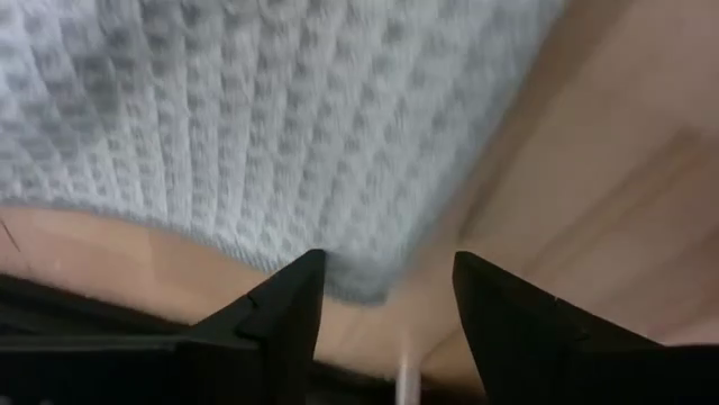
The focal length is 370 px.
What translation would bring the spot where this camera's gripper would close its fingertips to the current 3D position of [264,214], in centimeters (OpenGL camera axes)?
(-4.2, 1.6, -0.8)

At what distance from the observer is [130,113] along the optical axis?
97 millimetres

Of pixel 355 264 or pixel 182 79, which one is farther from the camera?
pixel 355 264

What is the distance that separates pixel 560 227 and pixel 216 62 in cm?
10.3

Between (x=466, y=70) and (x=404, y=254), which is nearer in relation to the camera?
(x=466, y=70)

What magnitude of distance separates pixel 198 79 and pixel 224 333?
0.06 metres

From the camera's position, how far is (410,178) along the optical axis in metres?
0.10

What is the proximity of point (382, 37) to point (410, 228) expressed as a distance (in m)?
0.06

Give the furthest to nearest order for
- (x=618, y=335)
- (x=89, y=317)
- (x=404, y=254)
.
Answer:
(x=89, y=317), (x=404, y=254), (x=618, y=335)

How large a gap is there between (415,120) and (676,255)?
0.300 feet

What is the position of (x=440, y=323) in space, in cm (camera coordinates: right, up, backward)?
(3.3, -4.9, -15.1)

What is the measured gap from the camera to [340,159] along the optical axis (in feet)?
0.32

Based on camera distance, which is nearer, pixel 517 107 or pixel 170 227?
pixel 517 107

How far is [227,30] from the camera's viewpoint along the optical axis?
7.9cm

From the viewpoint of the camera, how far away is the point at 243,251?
0.13 meters

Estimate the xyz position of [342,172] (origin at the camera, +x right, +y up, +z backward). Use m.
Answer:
(-0.006, 0.009, -0.101)

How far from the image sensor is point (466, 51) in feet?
0.24

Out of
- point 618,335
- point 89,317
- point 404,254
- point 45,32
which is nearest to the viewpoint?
point 618,335

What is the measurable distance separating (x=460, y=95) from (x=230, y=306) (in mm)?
65

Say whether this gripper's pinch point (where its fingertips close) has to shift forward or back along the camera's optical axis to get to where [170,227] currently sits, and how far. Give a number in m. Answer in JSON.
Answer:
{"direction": "forward", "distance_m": 0.020}

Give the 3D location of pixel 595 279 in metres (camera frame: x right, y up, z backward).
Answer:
(0.078, -0.024, -0.120)

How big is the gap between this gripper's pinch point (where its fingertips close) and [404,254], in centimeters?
1.1

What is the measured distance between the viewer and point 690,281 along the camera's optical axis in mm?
115

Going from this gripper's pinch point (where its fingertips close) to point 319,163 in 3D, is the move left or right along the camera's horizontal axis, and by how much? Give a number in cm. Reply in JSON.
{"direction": "left", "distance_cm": 2.2}

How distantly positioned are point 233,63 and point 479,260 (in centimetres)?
7.9

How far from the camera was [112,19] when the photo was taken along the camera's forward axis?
7.9 centimetres

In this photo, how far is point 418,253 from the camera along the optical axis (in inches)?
4.80
